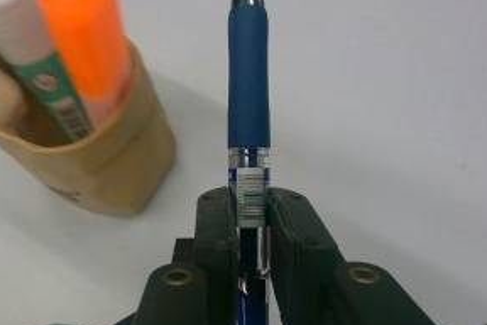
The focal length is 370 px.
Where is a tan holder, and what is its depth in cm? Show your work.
Location: (105, 171)
Edges: (39, 179), (163, 113)
Span in pixels = sqrt((163 - 39)^2 + (179 - 113)^2) = 140 px
Real span: about 6.4 cm
Depth = focal length * real span / span in pixels = 370 * 6.4 / 140 = 16.9 cm
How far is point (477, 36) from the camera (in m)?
0.22
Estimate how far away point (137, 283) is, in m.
0.19
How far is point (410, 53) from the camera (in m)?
0.23
